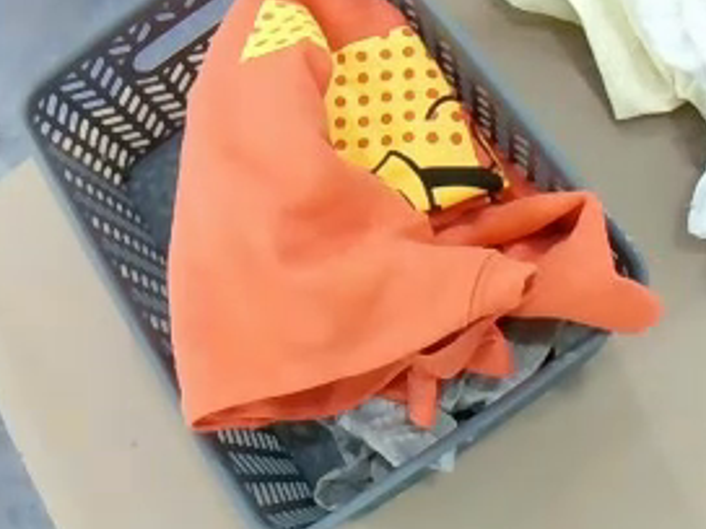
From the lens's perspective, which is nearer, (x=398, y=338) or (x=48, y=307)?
(x=398, y=338)

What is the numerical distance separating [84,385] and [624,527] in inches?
13.88

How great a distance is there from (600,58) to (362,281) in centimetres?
26.0

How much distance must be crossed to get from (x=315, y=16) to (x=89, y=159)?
0.176 metres

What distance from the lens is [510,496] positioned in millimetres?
524

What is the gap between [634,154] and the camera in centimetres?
56.2

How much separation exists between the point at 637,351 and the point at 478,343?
0.164 metres

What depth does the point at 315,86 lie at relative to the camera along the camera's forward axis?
41.7cm

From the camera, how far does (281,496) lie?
481 millimetres

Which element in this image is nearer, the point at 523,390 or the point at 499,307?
the point at 499,307

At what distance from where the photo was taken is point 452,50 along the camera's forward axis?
19.05 inches

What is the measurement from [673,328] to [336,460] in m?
0.214

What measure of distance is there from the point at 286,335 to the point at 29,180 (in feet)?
1.100

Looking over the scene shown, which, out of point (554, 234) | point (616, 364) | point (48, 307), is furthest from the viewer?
point (48, 307)

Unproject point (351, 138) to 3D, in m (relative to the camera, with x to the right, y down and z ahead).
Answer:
(-0.001, -0.067, 0.498)

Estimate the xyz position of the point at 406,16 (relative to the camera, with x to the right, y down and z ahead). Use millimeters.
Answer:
(29, -141, 520)

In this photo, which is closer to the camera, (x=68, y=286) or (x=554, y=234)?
(x=554, y=234)

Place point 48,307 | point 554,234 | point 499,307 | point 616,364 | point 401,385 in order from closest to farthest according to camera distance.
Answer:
1. point 499,307
2. point 401,385
3. point 554,234
4. point 616,364
5. point 48,307

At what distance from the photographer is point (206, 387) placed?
1.377ft

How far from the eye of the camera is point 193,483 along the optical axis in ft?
1.855

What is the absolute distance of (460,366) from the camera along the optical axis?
1.336 ft

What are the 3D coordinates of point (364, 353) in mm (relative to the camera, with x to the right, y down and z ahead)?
(5, 37, 392)

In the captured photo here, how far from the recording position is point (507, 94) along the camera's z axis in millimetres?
453
